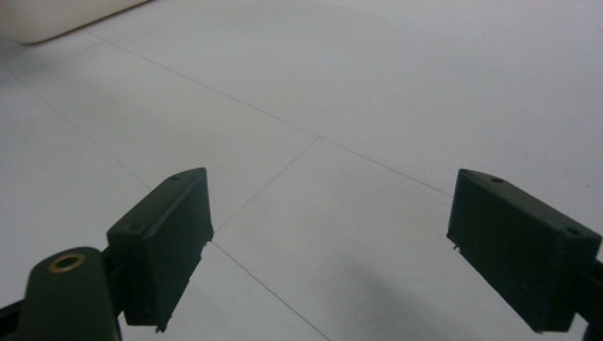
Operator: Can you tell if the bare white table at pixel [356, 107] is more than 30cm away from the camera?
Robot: nope
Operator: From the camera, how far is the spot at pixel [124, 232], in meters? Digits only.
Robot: 0.064
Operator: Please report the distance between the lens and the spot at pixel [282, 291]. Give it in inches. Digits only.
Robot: 5.2
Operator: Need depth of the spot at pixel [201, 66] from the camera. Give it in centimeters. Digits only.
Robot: 28.0
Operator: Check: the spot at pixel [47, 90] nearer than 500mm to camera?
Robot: yep
